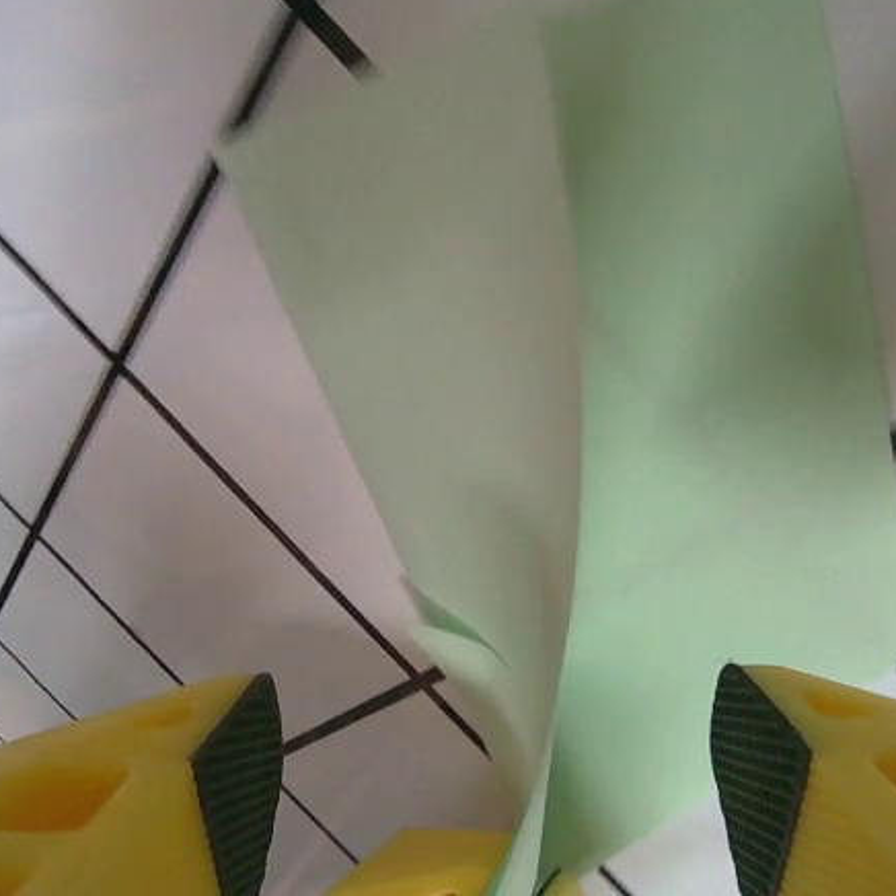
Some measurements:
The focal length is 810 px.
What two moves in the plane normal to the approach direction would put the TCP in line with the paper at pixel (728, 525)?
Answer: 3.7 cm right and 0.1 cm up, roughly.
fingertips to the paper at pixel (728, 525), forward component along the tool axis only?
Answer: Around 3.7 cm to go.
